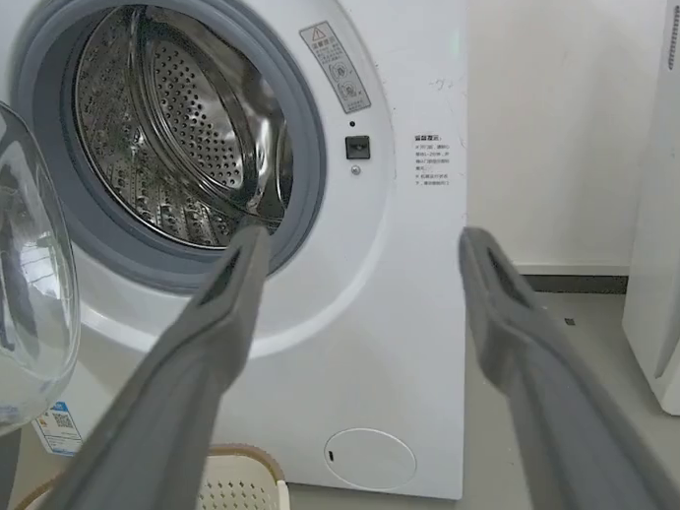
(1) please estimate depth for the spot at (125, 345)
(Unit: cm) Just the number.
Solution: 59.0
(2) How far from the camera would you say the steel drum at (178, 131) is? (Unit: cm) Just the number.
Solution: 87.3
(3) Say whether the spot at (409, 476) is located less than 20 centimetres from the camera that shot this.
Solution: No
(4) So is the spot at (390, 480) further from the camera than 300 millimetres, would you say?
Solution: Yes
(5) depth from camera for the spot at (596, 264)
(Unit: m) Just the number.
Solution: 0.948
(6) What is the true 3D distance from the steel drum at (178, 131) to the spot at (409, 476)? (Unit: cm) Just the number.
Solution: 67.6
